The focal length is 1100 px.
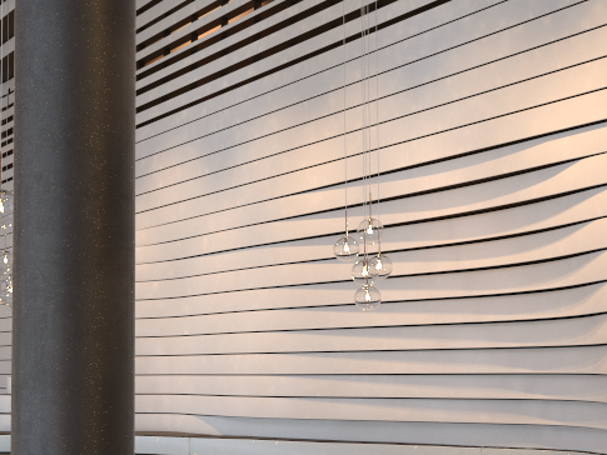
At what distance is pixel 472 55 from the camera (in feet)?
23.4

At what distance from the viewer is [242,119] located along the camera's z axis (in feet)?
31.5

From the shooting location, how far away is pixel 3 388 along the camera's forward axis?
15.0 meters

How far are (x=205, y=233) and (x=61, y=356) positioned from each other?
6.67 m

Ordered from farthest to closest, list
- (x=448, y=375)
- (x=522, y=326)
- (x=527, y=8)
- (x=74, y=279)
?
1. (x=448, y=375)
2. (x=522, y=326)
3. (x=527, y=8)
4. (x=74, y=279)

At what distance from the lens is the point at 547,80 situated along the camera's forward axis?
6.54m

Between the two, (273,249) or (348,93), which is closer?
(348,93)

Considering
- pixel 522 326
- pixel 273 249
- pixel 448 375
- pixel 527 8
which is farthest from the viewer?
pixel 273 249

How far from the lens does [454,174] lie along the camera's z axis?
729 centimetres

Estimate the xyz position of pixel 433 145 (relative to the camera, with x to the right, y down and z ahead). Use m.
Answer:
(0.88, -0.55, 7.41)

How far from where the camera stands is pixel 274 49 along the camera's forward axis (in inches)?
367

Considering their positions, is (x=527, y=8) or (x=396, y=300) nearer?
(x=527, y=8)

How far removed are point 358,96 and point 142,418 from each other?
4.08 meters

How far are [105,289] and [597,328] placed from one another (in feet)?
12.5

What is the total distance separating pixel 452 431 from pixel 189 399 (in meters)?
2.93

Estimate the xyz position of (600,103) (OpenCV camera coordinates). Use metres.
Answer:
(1.68, -0.71, 6.18)

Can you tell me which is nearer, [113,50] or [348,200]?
[113,50]

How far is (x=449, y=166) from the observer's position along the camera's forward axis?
7.33m

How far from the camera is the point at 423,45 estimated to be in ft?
24.8

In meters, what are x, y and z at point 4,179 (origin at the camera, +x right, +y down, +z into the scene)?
(-3.87, -0.61, 14.74)

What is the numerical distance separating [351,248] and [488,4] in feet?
5.85

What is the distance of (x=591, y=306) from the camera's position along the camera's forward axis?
6403 mm

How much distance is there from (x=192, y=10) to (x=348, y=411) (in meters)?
4.35
